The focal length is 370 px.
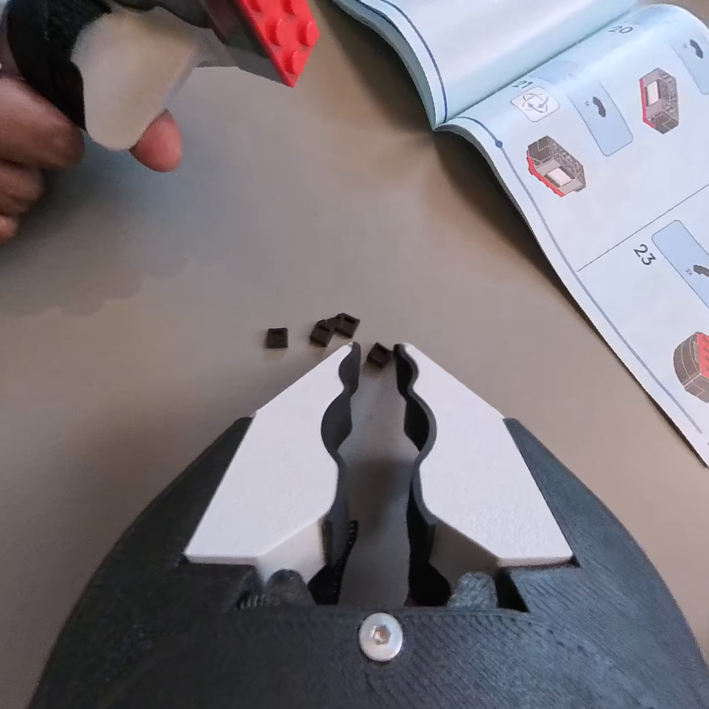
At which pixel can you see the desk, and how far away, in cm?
[274,238], 17.4 cm

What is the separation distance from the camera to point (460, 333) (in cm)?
15.7

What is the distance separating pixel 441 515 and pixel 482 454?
0.82 inches

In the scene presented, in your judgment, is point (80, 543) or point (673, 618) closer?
point (673, 618)

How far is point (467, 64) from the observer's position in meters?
0.172

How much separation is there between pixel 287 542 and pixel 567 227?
0.165 m

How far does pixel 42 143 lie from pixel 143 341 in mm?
72

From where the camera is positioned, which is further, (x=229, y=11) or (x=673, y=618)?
(x=229, y=11)

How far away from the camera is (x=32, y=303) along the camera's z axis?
0.566 feet

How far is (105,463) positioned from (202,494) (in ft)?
0.341

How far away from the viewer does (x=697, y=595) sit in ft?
0.400

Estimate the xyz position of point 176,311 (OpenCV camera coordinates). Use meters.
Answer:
(-0.075, -0.017, 0.168)

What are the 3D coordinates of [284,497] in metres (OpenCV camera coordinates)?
(-0.014, 0.029, 0.073)

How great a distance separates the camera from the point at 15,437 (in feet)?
0.516

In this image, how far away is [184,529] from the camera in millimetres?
68

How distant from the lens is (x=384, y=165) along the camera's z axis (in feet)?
0.594

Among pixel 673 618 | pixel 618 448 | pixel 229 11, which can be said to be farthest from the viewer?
pixel 618 448

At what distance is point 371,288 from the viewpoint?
6.49 inches
